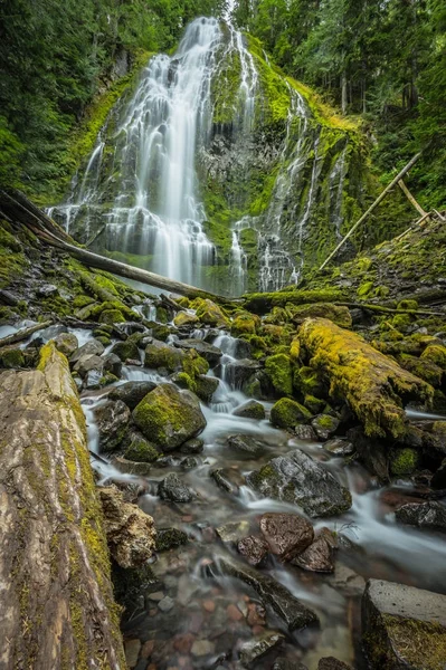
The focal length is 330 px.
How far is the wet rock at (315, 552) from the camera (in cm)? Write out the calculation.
Edges: (292, 561), (333, 560)
Physical size ~ 31.8 cm
Apparent size = sqrt((333 - 292)**2 + (561 - 560)**2) = 41 px
Distance = focal length * physical size / apparent size = 330 * 31.8 / 41 = 256.0 cm
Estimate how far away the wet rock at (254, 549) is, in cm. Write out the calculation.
Edges: (253, 534), (253, 566)
Physical size ~ 24.4 cm
Apparent size = 566 - 534 = 32 px
Distance = focal length * physical size / apparent size = 330 * 24.4 / 32 = 251.6 cm
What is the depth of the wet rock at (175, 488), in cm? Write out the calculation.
Edges: (157, 493), (192, 493)
Physical size ~ 33.7 cm
Apparent size = 192 - 157 = 35 px
Distance = focal length * physical size / apparent size = 330 * 33.7 / 35 = 317.7 cm
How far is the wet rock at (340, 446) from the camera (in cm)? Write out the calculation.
Edges: (323, 447), (354, 448)
Physical size ~ 37.2 cm
Apparent size = sqrt((354 - 323)**2 + (448 - 447)**2) = 31 px
Distance = focal length * physical size / apparent size = 330 * 37.2 / 31 = 396.0 cm
